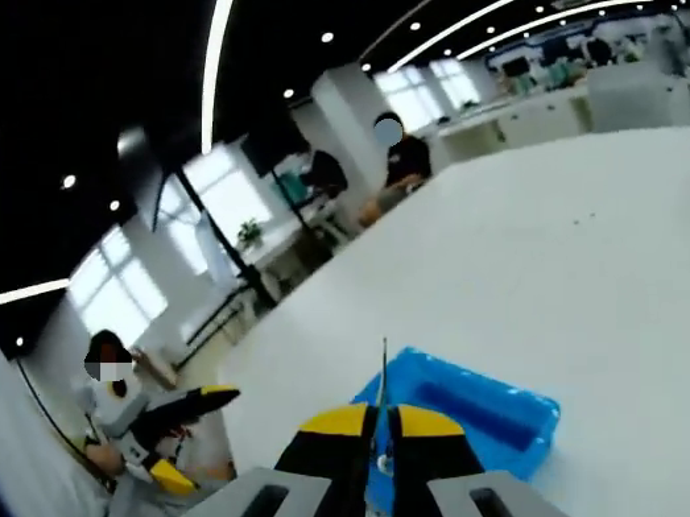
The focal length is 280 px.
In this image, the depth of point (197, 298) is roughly 12 ft.
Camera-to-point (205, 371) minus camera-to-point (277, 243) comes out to 2 ft.
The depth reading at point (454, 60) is 16 ft.
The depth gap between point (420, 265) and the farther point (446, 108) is 15 ft.
